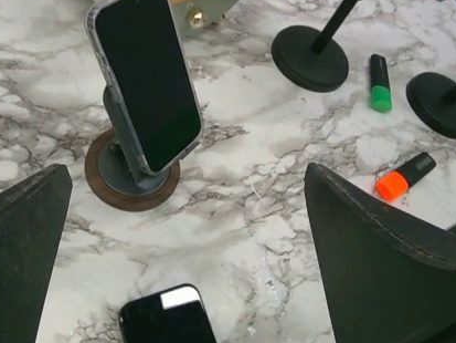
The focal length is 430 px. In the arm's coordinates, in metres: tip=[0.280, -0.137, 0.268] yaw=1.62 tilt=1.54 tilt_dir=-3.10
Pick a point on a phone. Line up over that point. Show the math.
Phone: pixel (165, 326)
Going straight down, the gripper lands at: (104, 332)
Offset right in the image ≈ 0.046 m
Offset up in the image ≈ 0.005 m
Image right, in the arm's axes = (cos(yaw), sin(yaw)) = (cos(1.62), sin(1.62)) = (-0.049, 0.999)
Image up, in the arm's axes = (-sin(yaw), cos(yaw)) = (-0.999, -0.049)
Move = offset right × image right + offset up × image up = 0.046 × (-0.049, 0.999) + 0.005 × (-0.999, -0.049) = (-0.007, 0.046) m
New position = tip + move = (0.280, -0.137) + (-0.007, 0.046) = (0.273, -0.091) m
Length of the move = √((-0.007)² + 0.046²) = 0.047 m
Lined up before moving (within 0.02 m)? 0.047 ≥ 0.02, so no
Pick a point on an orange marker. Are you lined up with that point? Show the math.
Orange marker: pixel (395, 185)
Going straight down, the gripper lands at: (104, 332)
Offset right in the image ≈ 0.305 m
Offset up in the image ≈ 0.170 m
Image right, in the arm's axes = (cos(yaw), sin(yaw)) = (cos(1.62), sin(1.62)) = (-0.049, 0.999)
Image up, in the arm's axes = (-sin(yaw), cos(yaw)) = (-0.999, -0.049)
Move = offset right × image right + offset up × image up = 0.305 × (-0.049, 0.999) + 0.170 × (-0.999, -0.049) = (-0.185, 0.296) m
New position = tip + move = (0.280, -0.137) + (-0.185, 0.296) = (0.095, 0.159) m
Length of the move = √((-0.185)² + 0.296²) = 0.349 m
Lined up (within 0.02 m)? 0.349 ≥ 0.02, so no
